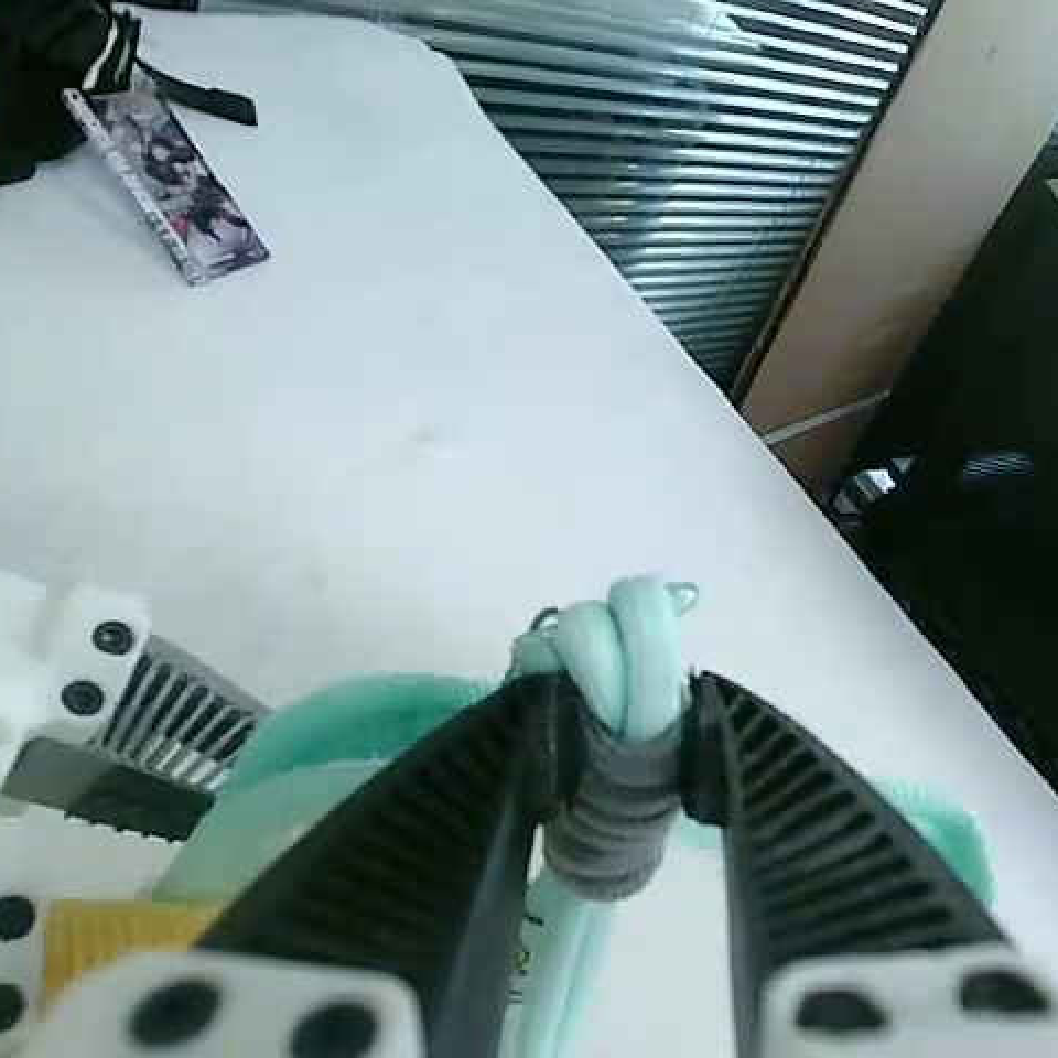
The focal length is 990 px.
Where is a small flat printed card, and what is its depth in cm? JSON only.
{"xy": [173, 164], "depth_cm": 49.3}
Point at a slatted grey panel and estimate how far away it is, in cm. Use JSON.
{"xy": [668, 109], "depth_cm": 101.0}
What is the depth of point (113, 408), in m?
0.412
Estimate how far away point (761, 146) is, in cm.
112.9
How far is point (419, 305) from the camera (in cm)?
54.2
